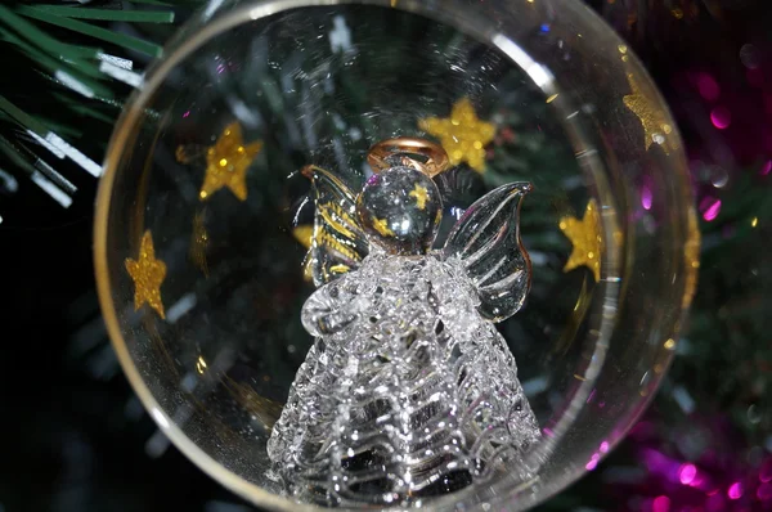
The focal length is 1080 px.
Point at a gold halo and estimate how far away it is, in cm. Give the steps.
Position in the image: (405, 153)
Opposite edges: (367, 153), (449, 160)
Size in pixels = sqrt((449 - 367)**2 + (160 - 153)**2) = 82 px
Real size ~ 1.0 cm
Distance = focal length * real size / size in pixels = 1080 * 1.0 / 82 = 13.2 cm
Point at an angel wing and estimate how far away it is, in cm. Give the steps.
Position in the image: (494, 251)
Opposite edges: (490, 192), (498, 320)
Size in pixels = sqrt((498 - 490)**2 + (320 - 192)**2) = 128 px
Real size ~ 1.6 cm
Distance = focal length * real size / size in pixels = 1080 * 1.6 / 128 = 13.5 cm
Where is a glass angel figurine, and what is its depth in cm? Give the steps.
Position in the image: (407, 342)
Opposite edges: (386, 504), (430, 144)
Size in pixels = sqrt((430 - 386)**2 + (504 - 144)**2) = 363 px
Real size ~ 4.4 cm
Distance = focal length * real size / size in pixels = 1080 * 4.4 / 363 = 13.1 cm
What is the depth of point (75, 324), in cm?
17.6
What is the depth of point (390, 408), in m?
0.13
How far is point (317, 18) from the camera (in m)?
0.12
